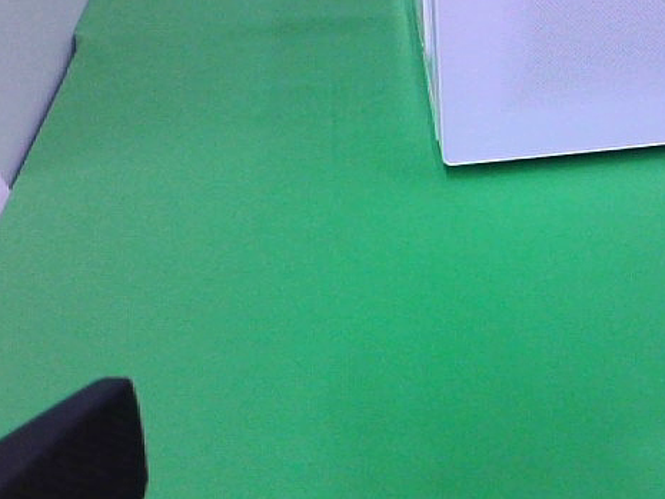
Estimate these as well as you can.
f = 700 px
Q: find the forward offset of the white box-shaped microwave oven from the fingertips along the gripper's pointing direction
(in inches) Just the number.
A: 16.1
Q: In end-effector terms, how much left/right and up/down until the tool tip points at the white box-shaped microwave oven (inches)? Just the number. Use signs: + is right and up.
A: [4.2, 1.1]
